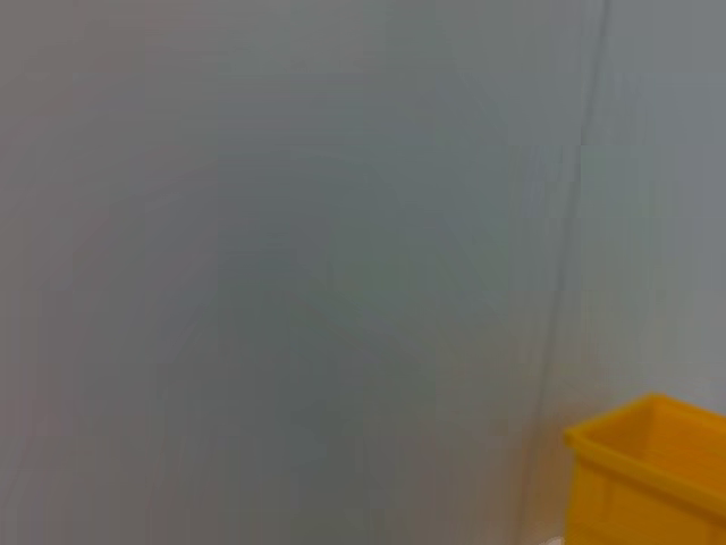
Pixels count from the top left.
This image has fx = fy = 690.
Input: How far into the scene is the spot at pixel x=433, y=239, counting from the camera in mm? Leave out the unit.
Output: 374
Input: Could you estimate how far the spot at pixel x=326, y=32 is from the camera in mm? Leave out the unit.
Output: 310
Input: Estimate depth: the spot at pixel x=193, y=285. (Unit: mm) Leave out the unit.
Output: 308
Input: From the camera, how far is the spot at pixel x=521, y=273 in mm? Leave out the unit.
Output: 435
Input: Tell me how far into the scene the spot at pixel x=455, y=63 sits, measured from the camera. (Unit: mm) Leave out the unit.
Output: 355
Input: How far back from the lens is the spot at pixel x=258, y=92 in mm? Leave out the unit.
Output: 303
